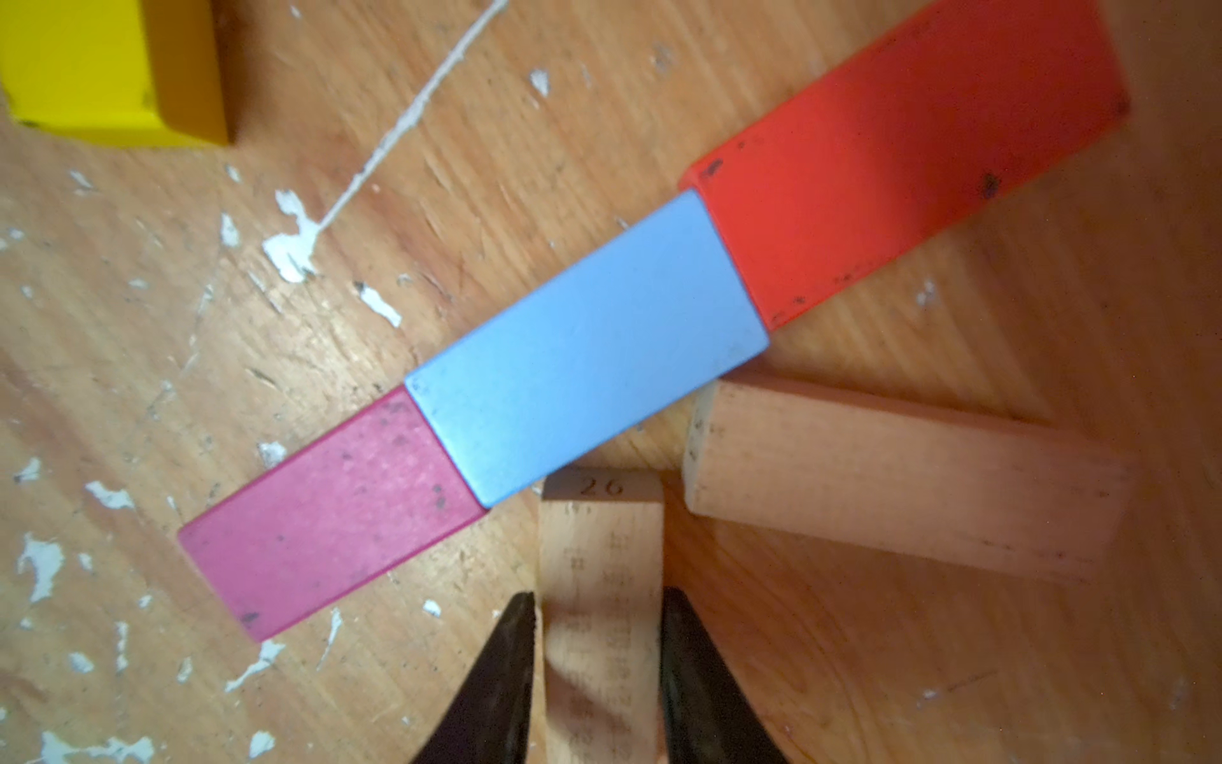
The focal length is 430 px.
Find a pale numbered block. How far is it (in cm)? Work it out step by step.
Pixel: (603, 542)
Edges: (537, 616), (660, 615)
Span in pixels = √((660 − 537)² + (616 − 615)²) = 123 px
Physical span ≈ 2.4 cm
Depth = focal length × physical span ÷ span in pixels = 430 × 2.4 ÷ 123 = 8.4 cm
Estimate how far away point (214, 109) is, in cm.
8.3
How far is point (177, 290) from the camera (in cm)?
9.5
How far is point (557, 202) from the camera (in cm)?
8.5
